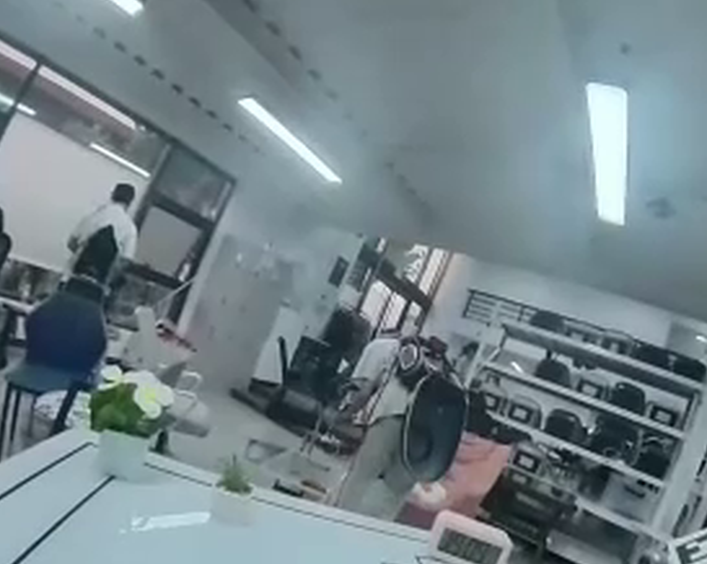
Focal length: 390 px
Query: At what distance from the camera does pixel (542,216) appear? Report lengths in cm. Answer in a sentence.
Result: Along the camera's viewing axis, pixel (542,216) is 344 centimetres out.
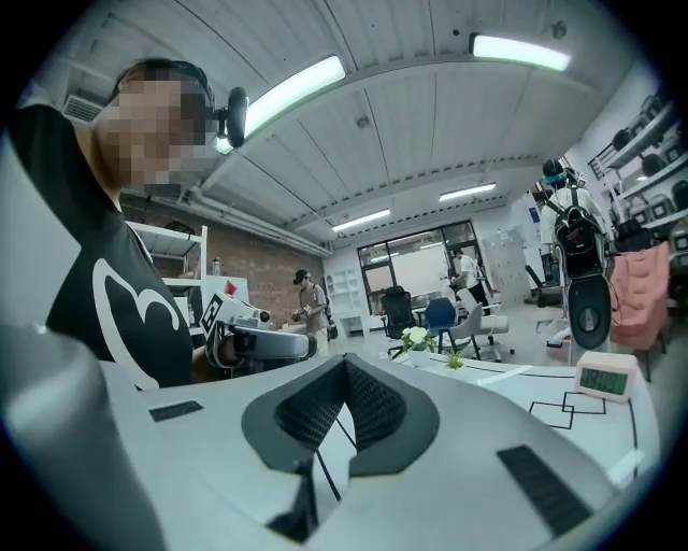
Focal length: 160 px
Query: At what distance from the camera does pixel (476,208) appear? Report lengths in cm. Answer in a sentence.
Result: Along the camera's viewing axis, pixel (476,208) is 361 centimetres out.
